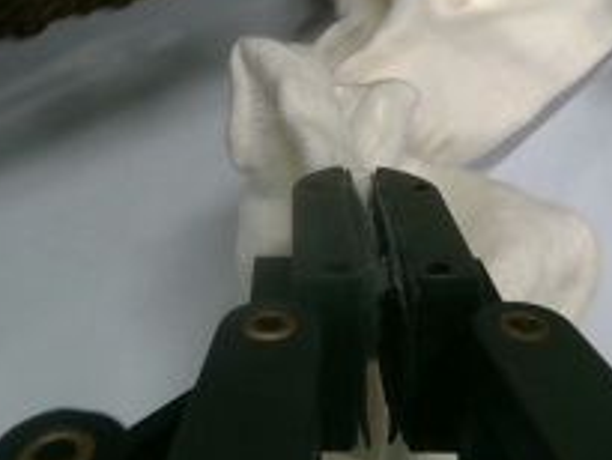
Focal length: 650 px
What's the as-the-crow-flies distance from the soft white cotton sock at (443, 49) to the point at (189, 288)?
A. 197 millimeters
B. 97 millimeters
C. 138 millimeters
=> B
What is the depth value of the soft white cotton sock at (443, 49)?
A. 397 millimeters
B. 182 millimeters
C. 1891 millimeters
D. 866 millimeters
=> B
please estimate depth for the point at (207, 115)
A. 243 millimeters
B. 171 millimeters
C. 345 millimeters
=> B
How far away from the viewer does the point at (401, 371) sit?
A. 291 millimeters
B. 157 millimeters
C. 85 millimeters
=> C
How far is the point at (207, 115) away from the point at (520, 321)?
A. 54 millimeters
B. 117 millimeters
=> B
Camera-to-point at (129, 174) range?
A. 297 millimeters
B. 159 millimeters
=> B
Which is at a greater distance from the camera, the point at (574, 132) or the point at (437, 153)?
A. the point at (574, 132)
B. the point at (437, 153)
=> A
